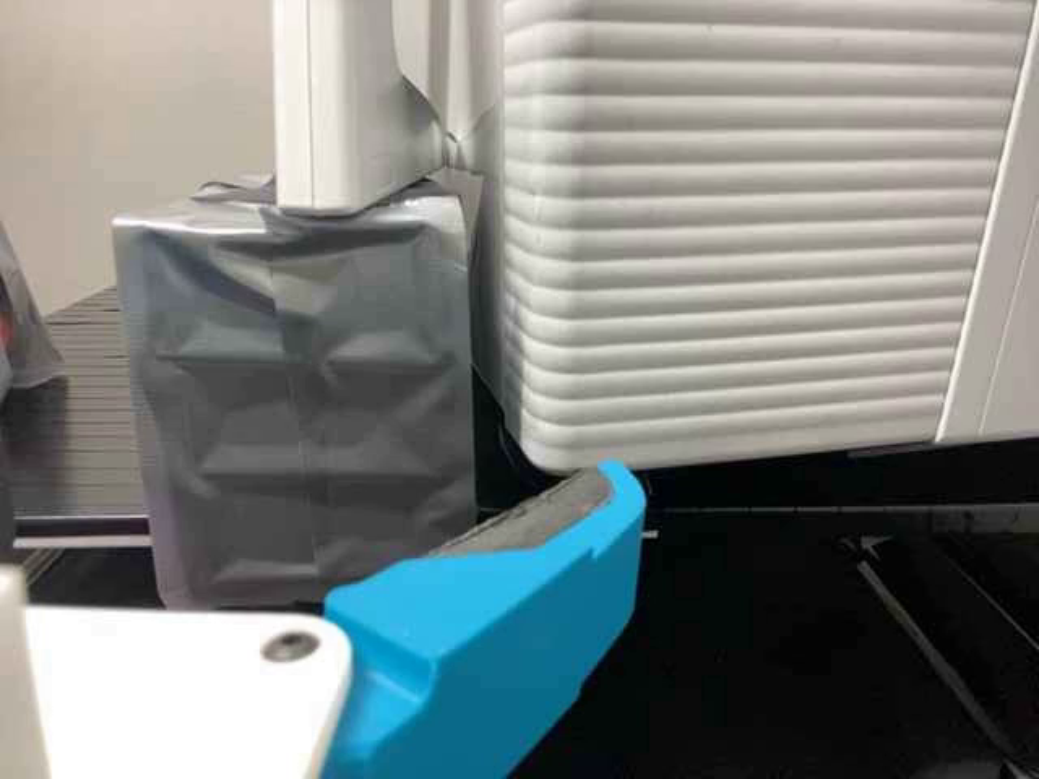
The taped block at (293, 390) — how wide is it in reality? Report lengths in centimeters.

The taped block at (293, 390): about 9.4 centimeters.

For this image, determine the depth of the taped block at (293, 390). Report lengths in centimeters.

Approximately 20.0 centimeters.

